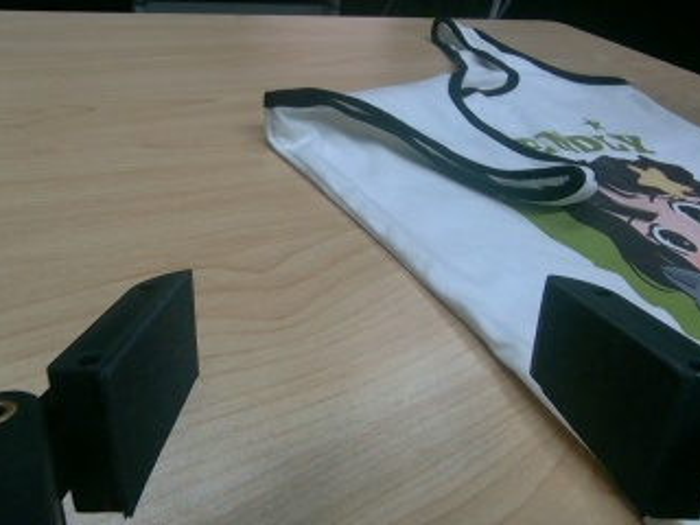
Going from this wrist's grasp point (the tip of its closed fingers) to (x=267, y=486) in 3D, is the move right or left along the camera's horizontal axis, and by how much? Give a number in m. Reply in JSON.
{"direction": "left", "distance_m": 0.023}

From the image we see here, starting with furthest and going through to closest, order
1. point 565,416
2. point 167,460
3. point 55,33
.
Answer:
point 55,33 → point 167,460 → point 565,416

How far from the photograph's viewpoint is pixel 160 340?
0.080 meters

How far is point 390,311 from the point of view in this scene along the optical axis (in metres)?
0.178

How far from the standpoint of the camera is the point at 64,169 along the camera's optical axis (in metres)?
0.211

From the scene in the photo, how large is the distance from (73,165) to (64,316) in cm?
9.9

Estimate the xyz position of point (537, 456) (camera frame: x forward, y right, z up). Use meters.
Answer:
(0.143, 0.055, -0.057)

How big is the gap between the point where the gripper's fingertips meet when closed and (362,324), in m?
0.059

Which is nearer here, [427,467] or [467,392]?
[427,467]

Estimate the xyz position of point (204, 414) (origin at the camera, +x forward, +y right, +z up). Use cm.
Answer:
(13.2, -4.1, -4.3)

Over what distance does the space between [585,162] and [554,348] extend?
24.5cm

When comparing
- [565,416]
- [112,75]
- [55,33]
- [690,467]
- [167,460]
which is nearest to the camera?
[690,467]

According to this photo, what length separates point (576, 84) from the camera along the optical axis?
1.419 feet

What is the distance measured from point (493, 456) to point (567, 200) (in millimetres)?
148

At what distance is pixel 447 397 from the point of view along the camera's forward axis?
153mm

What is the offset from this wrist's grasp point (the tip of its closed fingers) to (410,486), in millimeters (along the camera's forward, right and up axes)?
(14, 14, -53)

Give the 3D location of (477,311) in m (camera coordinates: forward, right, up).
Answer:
(0.179, 0.047, -0.018)

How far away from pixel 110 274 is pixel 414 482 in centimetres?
12.4

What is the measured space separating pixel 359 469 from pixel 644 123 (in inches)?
15.02

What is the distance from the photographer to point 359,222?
216 millimetres

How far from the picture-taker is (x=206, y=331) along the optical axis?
0.510ft

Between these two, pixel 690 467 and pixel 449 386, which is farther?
pixel 449 386

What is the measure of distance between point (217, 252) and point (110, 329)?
11.5cm

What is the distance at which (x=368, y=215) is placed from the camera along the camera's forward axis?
21.6 centimetres

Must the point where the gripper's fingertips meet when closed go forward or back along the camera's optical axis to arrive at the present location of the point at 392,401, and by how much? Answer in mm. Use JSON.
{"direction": "forward", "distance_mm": 34}

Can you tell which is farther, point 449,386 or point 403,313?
point 403,313

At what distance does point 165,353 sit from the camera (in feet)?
0.270
